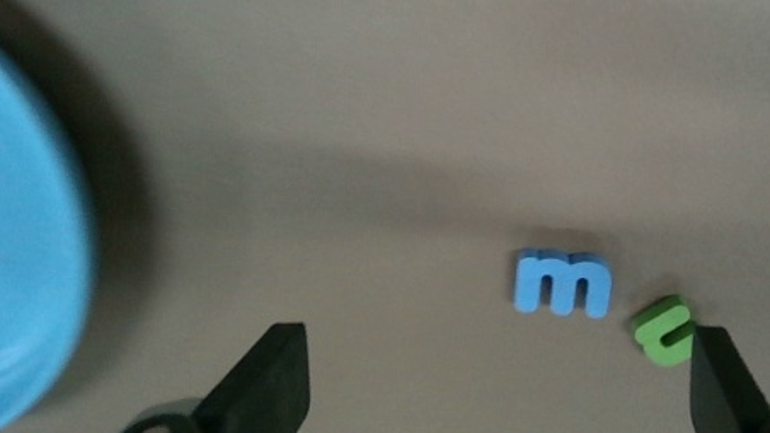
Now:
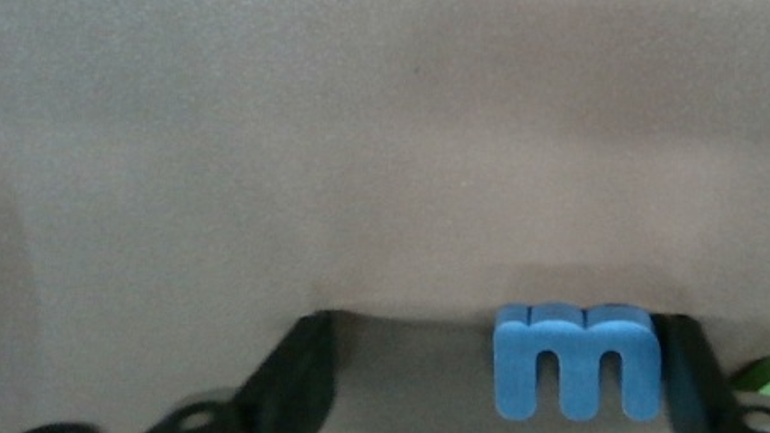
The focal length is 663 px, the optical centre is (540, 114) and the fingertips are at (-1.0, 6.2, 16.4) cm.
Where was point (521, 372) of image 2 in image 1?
[531, 286]
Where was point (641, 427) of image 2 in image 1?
[593, 321]
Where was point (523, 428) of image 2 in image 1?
[526, 316]
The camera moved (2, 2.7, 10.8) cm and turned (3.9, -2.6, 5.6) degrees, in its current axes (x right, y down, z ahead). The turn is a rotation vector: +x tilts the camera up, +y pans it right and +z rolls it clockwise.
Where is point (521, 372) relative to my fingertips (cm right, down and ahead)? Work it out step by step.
Match in image 1: (531, 286)
Lens distortion: small
With the camera's turn undone = (531, 286) rotated by (-3.9, 2.6, -5.6) degrees = (581, 334)
Parallax in x = 581 - 521 = 60 px
Pixels from centre = 581 - 540 = 41 px
Depth = (focal length · move right - pixels from centre · move ahead) / parallax = (663 · 2 - 41 · 10.8) / 60 = (1326 - 442.8) / 60 = 883.2 / 60 = 14.7 cm
Right of the camera = (x - centre x) · depth / focal length = (521 - 540) · 14.7 / 663 = -0.4 cm
Down from the camera = (y - centre y) · depth / focal length = (372 - 114) · 14.7 / 663 = 5.7 cm
Offset = (right, down, depth) - fingertips = (-0.4, 5.7, 14.7) - (-1.0, 6.2, 16.4) = (0.6, -0.5, -1.7) cm
If I closed now, would that point be between the fingertips? yes
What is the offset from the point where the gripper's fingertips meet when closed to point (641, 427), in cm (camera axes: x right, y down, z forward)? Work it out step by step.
Match in image 1: (593, 321)
Lens distortion: small
With the camera's turn undone = (593, 321) rotated by (-3.9, 2.6, -5.6) degrees = (648, 365)
Parallax in y = 365 - 427 = -62 px
Pixels from centre = 365 - 114 = 251 px
Depth = (focal length · move down - pixels from centre · move ahead) / parallax = (663 · 2.7 - 251 · 10.8) / (-62) = (1790.1 - 2710.8) / (-62) = -920.7 / (-62) = 14.9 cm
Right of the camera = (x - centre x) · depth / focal length = (641 - 540) · 14.9 / 663 = 2.3 cm
Down from the camera = (y - centre y) · depth / focal length = (427 - 114) · 14.9 / 663 = 7.0 cm
Offset = (right, down, depth) - fingertips = (2.3, 7.0, 14.9) - (-1.0, 6.2, 16.4) = (3.3, 0.8, -1.5) cm
If I closed now, would that point be between the fingertips? maybe
